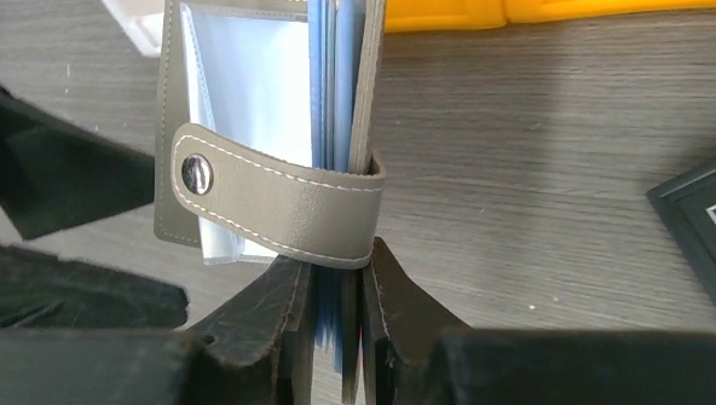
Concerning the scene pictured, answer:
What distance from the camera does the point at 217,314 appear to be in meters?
0.087

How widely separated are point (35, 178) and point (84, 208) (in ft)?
0.076

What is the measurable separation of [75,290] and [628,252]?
0.215m

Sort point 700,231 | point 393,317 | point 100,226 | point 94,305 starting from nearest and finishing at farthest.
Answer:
point 393,317
point 94,305
point 700,231
point 100,226

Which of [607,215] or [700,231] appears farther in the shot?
[607,215]

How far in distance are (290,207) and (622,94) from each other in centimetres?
18.5

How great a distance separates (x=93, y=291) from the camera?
0.478 ft

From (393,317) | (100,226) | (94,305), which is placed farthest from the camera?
(100,226)

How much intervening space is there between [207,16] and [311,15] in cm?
3.2

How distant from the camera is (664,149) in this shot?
8.78 inches

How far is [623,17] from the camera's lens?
9.06 inches

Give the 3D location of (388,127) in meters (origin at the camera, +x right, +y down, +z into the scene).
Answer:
(0.017, -0.042, 0.288)

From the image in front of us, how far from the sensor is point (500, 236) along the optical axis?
0.258 metres

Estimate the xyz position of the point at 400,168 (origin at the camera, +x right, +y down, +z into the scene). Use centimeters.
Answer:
(2.3, -1.9, 28.5)

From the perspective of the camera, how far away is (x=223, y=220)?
119mm

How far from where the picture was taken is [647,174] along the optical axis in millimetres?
226

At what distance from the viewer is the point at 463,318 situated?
26.7 cm

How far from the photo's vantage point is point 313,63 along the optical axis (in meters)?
0.110

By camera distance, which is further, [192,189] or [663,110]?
[663,110]

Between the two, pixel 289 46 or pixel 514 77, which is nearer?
pixel 289 46

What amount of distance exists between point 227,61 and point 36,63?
43.3 cm

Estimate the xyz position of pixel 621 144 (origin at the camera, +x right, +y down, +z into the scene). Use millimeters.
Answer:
(116, -26, 231)

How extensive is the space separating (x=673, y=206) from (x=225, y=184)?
0.175m
